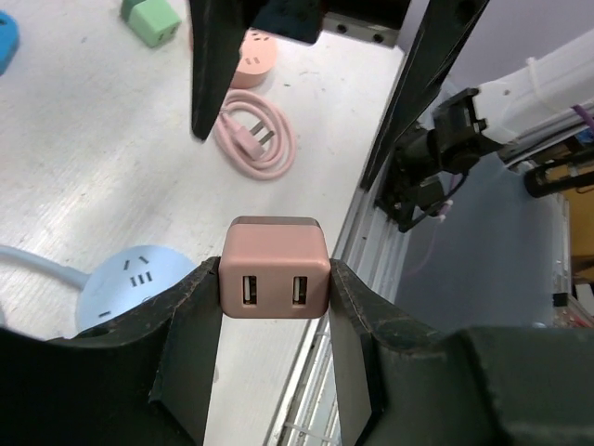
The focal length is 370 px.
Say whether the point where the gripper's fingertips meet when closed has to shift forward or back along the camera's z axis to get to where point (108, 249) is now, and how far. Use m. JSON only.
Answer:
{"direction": "forward", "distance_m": 0.161}

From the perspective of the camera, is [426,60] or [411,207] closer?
[426,60]

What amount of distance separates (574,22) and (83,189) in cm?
74.9

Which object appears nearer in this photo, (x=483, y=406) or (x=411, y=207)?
(x=483, y=406)

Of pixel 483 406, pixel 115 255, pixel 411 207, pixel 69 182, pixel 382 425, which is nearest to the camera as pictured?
pixel 483 406

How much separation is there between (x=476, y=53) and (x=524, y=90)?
1.160 ft

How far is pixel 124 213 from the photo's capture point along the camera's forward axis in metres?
0.325

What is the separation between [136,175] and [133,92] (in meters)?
0.088

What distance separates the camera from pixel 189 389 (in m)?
0.096

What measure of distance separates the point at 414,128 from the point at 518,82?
199 mm

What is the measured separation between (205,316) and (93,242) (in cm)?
24.0

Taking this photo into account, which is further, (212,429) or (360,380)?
(212,429)

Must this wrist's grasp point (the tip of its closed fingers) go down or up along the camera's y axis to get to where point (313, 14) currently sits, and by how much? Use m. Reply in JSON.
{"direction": "up", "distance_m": 0.128}

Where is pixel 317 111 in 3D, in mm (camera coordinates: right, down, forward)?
(38, -156, 497)

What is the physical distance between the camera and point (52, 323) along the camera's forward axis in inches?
10.83

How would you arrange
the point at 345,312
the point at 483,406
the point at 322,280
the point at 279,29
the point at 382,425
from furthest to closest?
the point at 279,29 > the point at 322,280 > the point at 345,312 > the point at 382,425 > the point at 483,406

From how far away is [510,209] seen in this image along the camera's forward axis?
0.737 m

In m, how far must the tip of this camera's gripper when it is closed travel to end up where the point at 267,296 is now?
0.020

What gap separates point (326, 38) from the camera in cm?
54.9

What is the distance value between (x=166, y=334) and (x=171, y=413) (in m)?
0.019

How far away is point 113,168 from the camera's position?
13.00 inches

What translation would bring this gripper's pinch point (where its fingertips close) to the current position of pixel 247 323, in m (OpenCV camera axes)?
(-0.037, 0.080, 0.213)

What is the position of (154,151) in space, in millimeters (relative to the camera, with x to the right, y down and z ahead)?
(-133, -73, 356)

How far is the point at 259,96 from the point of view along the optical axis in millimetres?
433

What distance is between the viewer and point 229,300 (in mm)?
131

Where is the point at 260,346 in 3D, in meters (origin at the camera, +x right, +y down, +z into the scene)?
(-0.030, 0.119, 0.364)

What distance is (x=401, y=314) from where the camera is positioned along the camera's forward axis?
88 mm
